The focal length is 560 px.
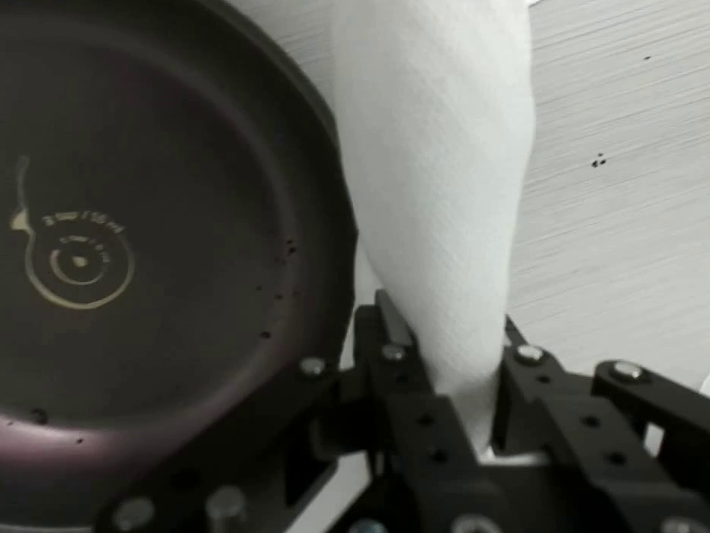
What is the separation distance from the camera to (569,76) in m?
0.341

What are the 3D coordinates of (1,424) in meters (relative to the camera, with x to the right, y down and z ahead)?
(-0.219, 0.098, 0.335)

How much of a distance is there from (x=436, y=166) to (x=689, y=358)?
43.3 centimetres

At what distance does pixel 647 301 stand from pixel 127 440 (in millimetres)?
381

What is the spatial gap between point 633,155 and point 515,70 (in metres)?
0.294

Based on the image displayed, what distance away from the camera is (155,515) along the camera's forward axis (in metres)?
0.079

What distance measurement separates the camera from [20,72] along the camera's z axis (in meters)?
0.270

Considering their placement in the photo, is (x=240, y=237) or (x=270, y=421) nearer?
(x=270, y=421)

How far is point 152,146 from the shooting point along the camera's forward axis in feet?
0.976

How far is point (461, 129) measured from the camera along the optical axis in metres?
0.118

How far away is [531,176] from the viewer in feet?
1.191

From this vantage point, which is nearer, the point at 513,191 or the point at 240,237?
the point at 513,191

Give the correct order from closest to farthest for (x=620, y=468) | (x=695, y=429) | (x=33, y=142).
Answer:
1. (x=620, y=468)
2. (x=695, y=429)
3. (x=33, y=142)

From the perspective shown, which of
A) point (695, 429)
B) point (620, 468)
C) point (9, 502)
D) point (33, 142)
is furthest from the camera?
point (9, 502)

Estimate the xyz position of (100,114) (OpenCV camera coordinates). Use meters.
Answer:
(-0.133, -0.079, 0.286)

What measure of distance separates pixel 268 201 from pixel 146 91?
0.087 metres

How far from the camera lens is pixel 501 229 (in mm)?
129

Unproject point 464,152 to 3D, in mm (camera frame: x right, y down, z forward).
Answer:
(23, -24, 119)

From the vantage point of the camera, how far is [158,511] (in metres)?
0.080

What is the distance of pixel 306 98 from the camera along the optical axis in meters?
0.254

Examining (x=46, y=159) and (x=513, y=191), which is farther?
(x=46, y=159)

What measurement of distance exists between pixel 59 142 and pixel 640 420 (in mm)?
290

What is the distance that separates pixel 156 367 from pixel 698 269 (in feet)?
1.280
